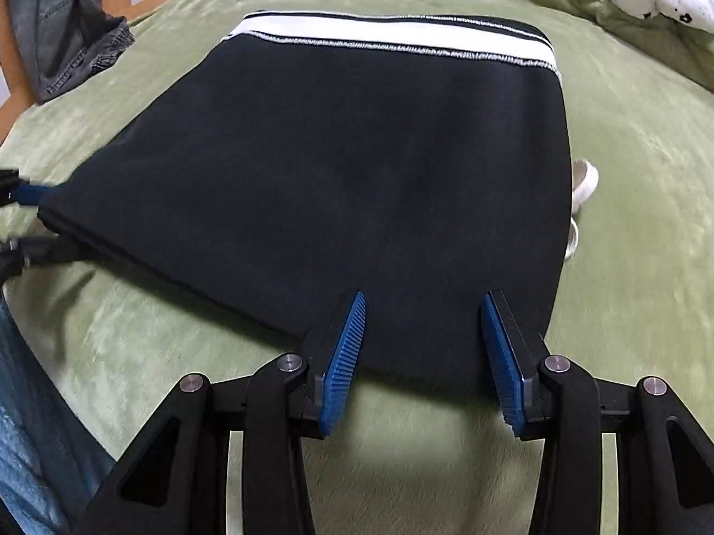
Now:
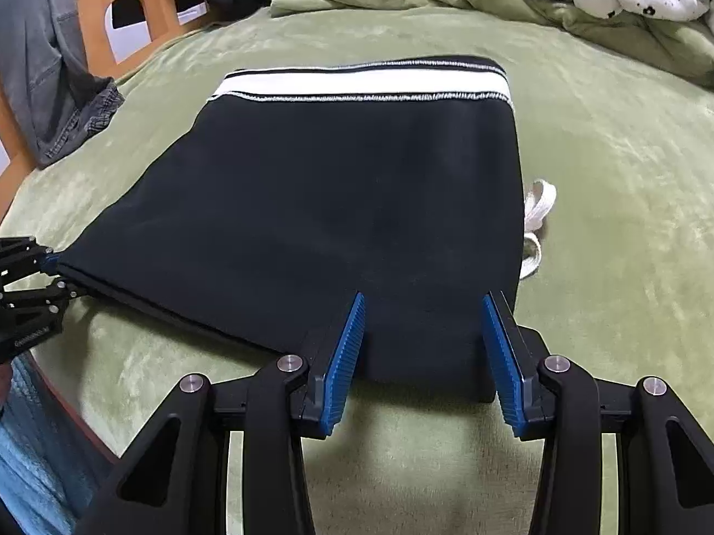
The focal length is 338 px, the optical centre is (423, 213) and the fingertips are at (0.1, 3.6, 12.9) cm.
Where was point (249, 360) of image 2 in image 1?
[234, 328]
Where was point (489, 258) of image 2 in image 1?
[531, 236]
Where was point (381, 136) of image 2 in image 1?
[415, 88]
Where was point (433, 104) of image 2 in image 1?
[474, 63]
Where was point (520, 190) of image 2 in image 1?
[569, 167]
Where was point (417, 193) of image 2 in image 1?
[455, 153]
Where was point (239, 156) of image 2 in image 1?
[250, 94]
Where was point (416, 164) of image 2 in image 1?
[455, 122]
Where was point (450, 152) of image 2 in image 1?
[492, 117]
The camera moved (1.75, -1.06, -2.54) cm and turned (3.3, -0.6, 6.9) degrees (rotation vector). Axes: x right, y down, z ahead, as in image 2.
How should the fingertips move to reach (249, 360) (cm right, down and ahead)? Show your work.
Same point in image 1: (234, 328)
Lens distortion: too large to triangulate
Depth ≈ 15.6 cm
Right of the camera ≈ -9.6 cm
Down from the camera ≈ 8.2 cm
From the fingertips = (right, down, depth) − fingertips = (-9.6, 8.2, 15.6) − (0.1, 3.6, 12.9) = (-9.7, 4.6, 2.7) cm
Would the fingertips close on that exact spot? no
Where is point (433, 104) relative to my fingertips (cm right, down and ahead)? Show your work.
Same point in image 1: (474, 63)
Lens distortion: too large to triangulate
Depth ≈ 22.9 cm
Right of the camera ≈ 0.7 cm
Down from the camera ≈ -7.7 cm
From the fingertips = (right, down, depth) − fingertips = (0.7, -7.7, 22.9) − (0.1, 3.6, 12.9) = (0.6, -11.3, 10.0) cm
Would the fingertips close on that exact spot? no
